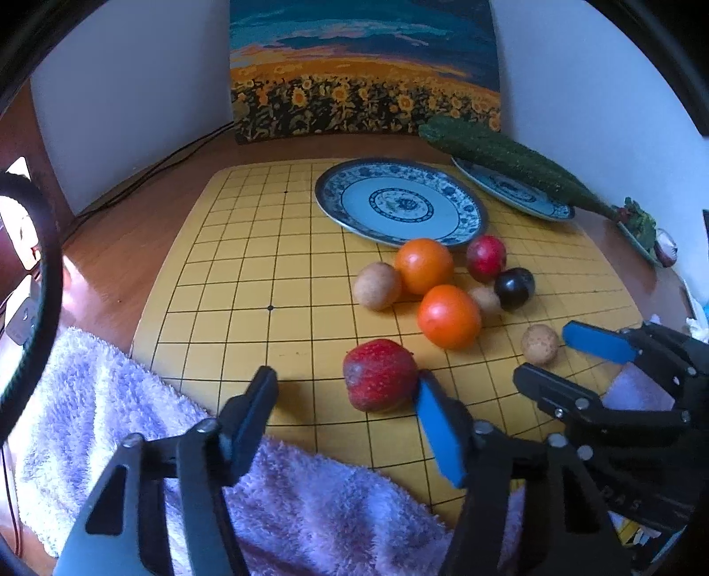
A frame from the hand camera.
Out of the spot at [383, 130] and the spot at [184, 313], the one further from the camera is the spot at [383, 130].
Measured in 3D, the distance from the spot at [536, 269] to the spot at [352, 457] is 203 millimeters.
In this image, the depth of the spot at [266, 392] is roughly 100 millimeters.
